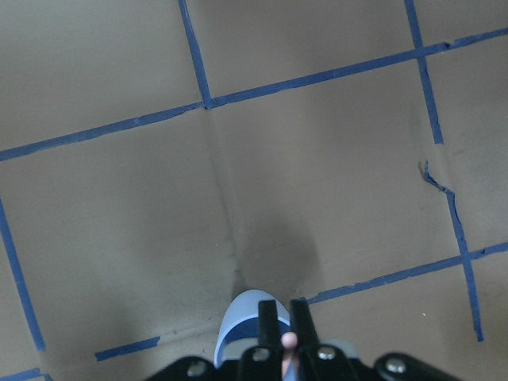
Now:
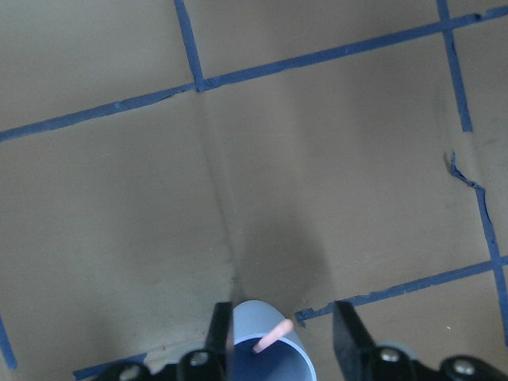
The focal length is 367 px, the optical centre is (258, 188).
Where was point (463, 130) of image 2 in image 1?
[435, 142]
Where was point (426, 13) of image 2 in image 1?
[403, 42]
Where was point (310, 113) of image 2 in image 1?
[303, 128]
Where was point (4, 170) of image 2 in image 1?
[36, 176]
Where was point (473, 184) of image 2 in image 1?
[444, 189]
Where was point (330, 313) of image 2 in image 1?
[321, 302]
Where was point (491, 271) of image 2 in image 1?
[461, 265]
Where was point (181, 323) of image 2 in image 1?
[190, 310]
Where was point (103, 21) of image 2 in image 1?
[124, 47]
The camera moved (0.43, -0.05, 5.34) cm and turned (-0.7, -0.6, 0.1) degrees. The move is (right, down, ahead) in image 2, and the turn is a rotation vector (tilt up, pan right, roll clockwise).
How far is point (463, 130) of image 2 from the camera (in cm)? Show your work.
Same point in image 1: (435, 142)
Lens distortion: small
Without the rotation = (435, 142) rotated by (0.7, 0.6, -0.1) degrees = (440, 137)
Disparity in x = 440 - 463 = -23 px
Pixels from centre = 440 - 258 = 182 px
Depth = (focal length · move right - pixels from centre · move ahead) / disparity = (367 · 0.43 - 182 · 5.34) / (-23) = (157.81 - 971.88) / (-23) = -814.07 / (-23) = 35.4 cm
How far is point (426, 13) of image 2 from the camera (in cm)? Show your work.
Same point in image 1: (403, 42)
Lens distortion: small
Without the rotation = (403, 42) rotated by (0.7, 0.6, -0.1) degrees = (408, 36)
Disparity in y = 36 - 13 = 23 px
Pixels from centre = 36 - 188 = -152 px
Depth = (focal length · move down - pixels from centre · move ahead) / disparity = (367 · (-0.05) - (-152) · 5.34) / 23 = (-18.35 - (-811.68)) / 23 = 793.33 / 23 = 34.5 cm
